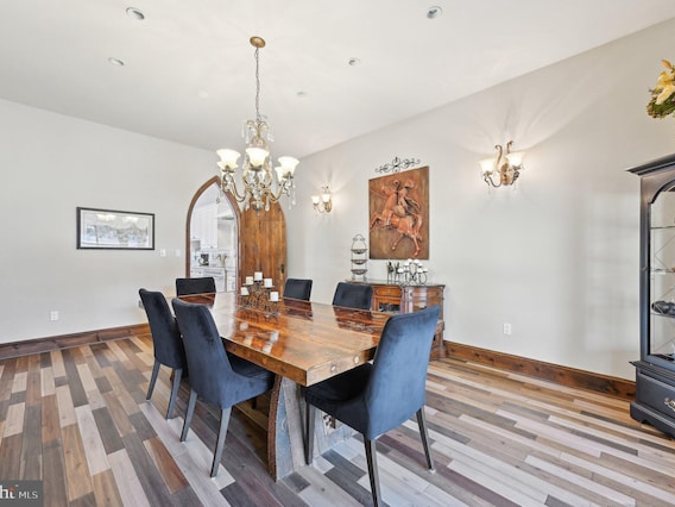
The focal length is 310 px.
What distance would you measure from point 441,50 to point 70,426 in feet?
13.3

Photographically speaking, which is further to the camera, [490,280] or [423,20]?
[490,280]

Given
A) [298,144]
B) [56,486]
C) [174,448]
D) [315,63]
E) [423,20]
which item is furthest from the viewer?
[298,144]

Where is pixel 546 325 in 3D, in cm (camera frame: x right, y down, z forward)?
(200, 69, 294)

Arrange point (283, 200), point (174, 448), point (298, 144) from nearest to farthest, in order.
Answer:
point (174, 448) → point (298, 144) → point (283, 200)

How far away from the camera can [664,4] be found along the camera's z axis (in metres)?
2.18

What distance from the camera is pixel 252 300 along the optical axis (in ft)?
8.78

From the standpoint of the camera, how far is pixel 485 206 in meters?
3.34

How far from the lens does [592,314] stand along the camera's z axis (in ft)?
8.79

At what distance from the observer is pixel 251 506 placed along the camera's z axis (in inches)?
58.6

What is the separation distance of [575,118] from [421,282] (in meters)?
2.17

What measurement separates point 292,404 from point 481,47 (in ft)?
10.3

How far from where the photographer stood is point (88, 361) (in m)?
3.47

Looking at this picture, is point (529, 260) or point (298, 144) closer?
point (529, 260)

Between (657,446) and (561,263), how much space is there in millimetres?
1458

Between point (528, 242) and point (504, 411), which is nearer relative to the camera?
point (504, 411)

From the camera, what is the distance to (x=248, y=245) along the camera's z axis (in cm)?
552

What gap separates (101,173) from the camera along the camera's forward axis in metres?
4.25

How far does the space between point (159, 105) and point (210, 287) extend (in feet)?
7.29

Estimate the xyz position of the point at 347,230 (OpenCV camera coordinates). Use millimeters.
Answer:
(161, -359, 4811)

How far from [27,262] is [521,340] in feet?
18.6

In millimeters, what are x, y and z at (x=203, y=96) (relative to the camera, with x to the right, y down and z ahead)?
(-1482, -1734, 3447)

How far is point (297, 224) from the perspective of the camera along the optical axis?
5.73 metres
